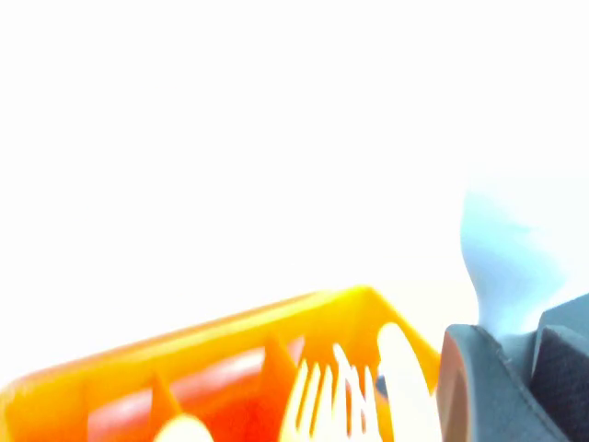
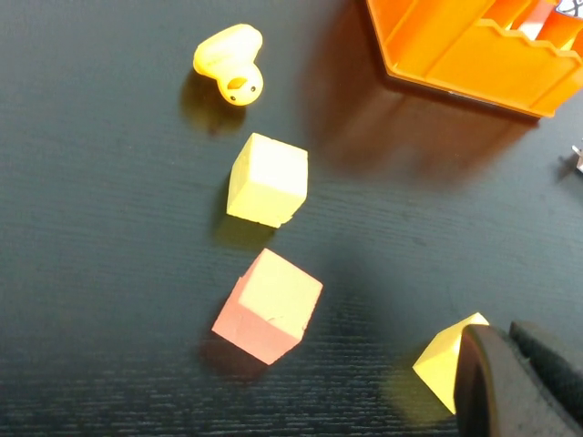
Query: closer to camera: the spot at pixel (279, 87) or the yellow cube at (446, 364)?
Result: yellow cube at (446, 364)
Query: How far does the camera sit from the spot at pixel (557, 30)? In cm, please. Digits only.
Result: 49.8
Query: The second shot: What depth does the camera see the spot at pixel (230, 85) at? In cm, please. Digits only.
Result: 36.4
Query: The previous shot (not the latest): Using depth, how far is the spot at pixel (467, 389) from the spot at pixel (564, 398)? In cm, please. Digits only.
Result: 2.5
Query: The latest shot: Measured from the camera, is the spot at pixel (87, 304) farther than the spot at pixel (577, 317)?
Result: No
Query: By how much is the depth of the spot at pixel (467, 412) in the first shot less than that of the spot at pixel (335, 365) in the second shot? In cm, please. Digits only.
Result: 23.1
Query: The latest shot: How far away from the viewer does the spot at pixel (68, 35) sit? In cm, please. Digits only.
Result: 35.2
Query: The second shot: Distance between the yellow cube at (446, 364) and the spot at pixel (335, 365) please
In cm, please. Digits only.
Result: 6.4
